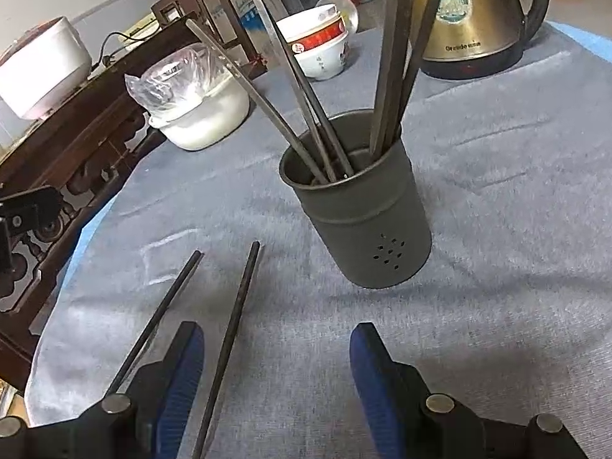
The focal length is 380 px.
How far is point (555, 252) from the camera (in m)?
0.205
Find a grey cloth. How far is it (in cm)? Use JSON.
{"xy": [583, 280], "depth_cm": 17.9}
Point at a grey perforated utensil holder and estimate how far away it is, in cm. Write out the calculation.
Position in the image: (368, 219)
Endpoints: (316, 232), (412, 171)
Size in pixels = sqrt((412 - 316)^2 + (232 - 171)^2) = 114 px
Physical size: about 7.2 cm
Depth = focal length * physical size / size in pixels = 380 * 7.2 / 114 = 24.0 cm
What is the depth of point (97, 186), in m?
0.692
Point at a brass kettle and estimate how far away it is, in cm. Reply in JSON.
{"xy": [482, 30], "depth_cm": 35.2}
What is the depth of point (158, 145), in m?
0.832
